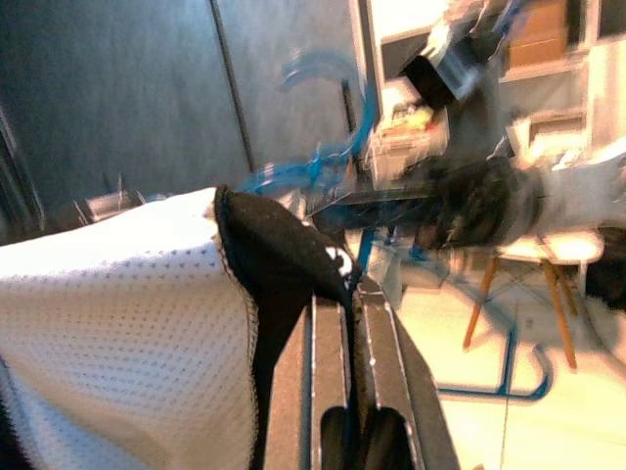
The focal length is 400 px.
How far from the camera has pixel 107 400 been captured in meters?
0.140

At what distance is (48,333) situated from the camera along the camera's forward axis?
5.01 inches

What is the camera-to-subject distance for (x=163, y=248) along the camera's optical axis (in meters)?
0.104

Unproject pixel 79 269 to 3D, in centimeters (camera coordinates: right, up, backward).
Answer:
(-7.6, -1.2, -12.7)

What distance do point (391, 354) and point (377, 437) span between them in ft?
0.046

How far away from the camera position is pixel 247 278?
9.3 centimetres

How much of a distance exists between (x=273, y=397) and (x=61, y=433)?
0.151 m

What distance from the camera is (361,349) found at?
72mm

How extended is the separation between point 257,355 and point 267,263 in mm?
26

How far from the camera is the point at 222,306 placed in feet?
0.326

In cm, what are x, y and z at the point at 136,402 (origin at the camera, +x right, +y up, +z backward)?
(-5.9, -5.6, -13.1)

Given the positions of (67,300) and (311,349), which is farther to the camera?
(67,300)

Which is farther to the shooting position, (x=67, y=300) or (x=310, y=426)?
(x=67, y=300)

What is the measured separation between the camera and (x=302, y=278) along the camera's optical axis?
0.088 meters

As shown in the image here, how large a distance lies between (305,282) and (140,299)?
4.6 cm

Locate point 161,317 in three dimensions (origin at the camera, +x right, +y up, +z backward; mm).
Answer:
(-40, -22, -104)

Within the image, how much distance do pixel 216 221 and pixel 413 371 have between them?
0.179ft

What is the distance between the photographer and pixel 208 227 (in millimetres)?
96

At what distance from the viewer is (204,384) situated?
0.110 metres

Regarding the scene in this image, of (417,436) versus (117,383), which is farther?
(117,383)

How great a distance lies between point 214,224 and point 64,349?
0.078 meters
